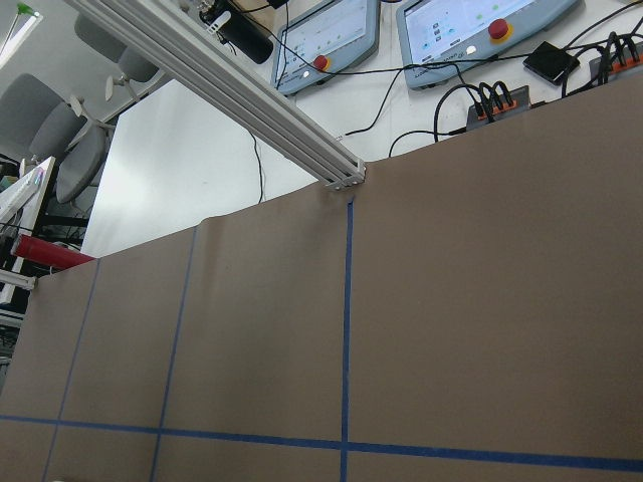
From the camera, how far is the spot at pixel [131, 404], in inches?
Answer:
It's about 35.4 in away.
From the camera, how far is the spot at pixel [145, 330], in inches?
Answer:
It's about 37.6 in away.
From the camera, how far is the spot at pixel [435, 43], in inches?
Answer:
It's about 32.4 in away.
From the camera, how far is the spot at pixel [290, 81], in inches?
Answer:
It's about 42.0 in away.
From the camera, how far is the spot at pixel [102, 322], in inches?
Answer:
It's about 42.5 in away.
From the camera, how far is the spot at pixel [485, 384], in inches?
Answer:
It's about 19.7 in away.
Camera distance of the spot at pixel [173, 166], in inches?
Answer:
That's 53.3 in.
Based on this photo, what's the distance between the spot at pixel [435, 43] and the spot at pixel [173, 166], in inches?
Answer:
33.0 in
